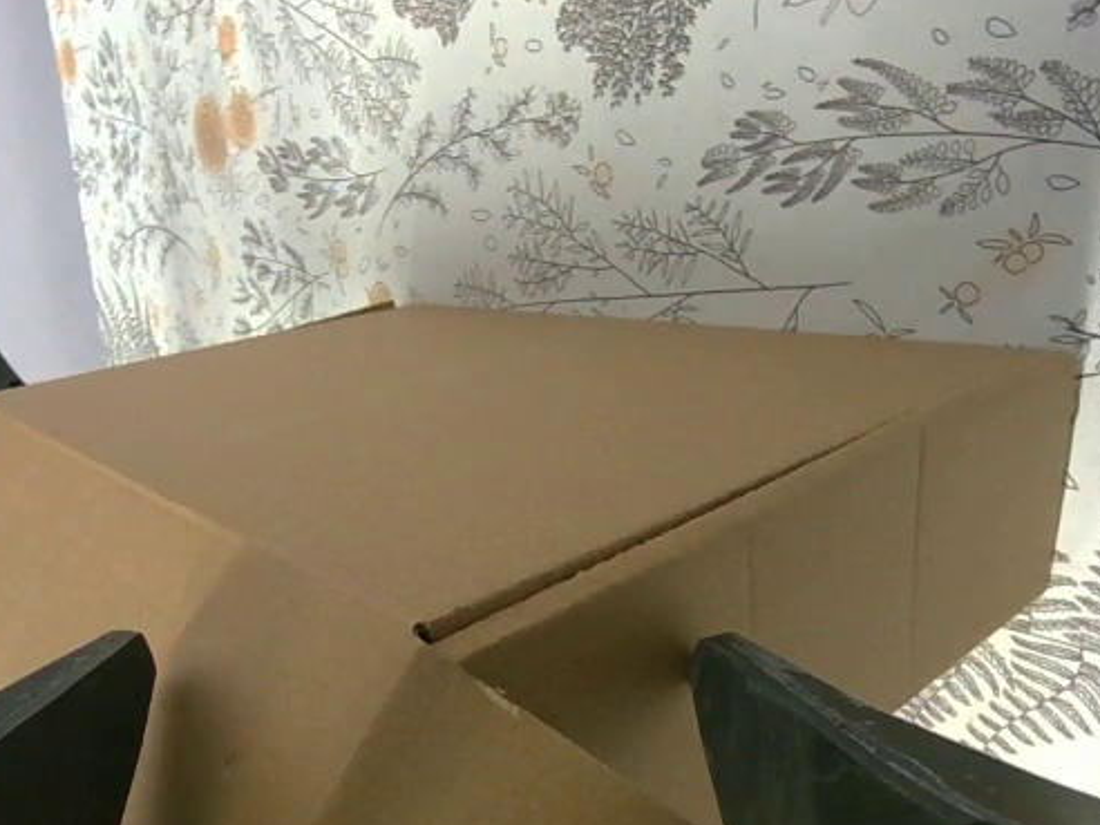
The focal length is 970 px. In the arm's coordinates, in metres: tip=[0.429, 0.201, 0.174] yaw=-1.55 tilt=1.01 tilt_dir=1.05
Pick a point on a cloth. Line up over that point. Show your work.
Cloth: at (1020, 162)
Going straight down, the gripper lands at: (422, 644)
Error right in the picture ~ -0.004 m
Error up in the picture ~ 0.062 m
Picture right, in the arm's axes = (cos(yaw), sin(yaw)) = (cos(-1.55), sin(-1.55)) = (0.021, -1.000)
Picture up, in the arm's axes = (-sin(yaw), cos(yaw)) = (1.000, 0.021)
Move = error right * picture right + error up * picture up = -0.004 * (0.021, -1.000) + 0.062 * (1.000, 0.021) = (0.062, 0.005) m
New position = tip + move = (0.429, 0.201) + (0.062, 0.005) = (0.491, 0.206) m
Distance to move = sqrt(0.062**2 + 0.005**2) = 0.062 m
Already lined up (within 0.02 m)? 0.062 >= 0.02, so no
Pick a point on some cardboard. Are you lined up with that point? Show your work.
Cardboard: at (421, 515)
Going straight down, the gripper lands at: (422, 644)
Error right in the picture ~ -0.013 m
Error up in the picture ~ 0.014 m
Picture right, in the arm's axes = (cos(yaw), sin(yaw)) = (cos(-1.55), sin(-1.55)) = (0.021, -1.000)
Picture up, in the arm's axes = (-sin(yaw), cos(yaw)) = (1.000, 0.021)
Move = error right * picture right + error up * picture up = -0.013 * (0.021, -1.000) + 0.014 * (1.000, 0.021) = (0.014, 0.013) m
New position = tip + move = (0.429, 0.201) + (0.014, 0.013) = (0.443, 0.214) m
Distance to move = sqrt(0.014**2 + 0.013**2) = 0.019 m
Lined up (within 0.02 m)? 0.019 < 0.02, so yes
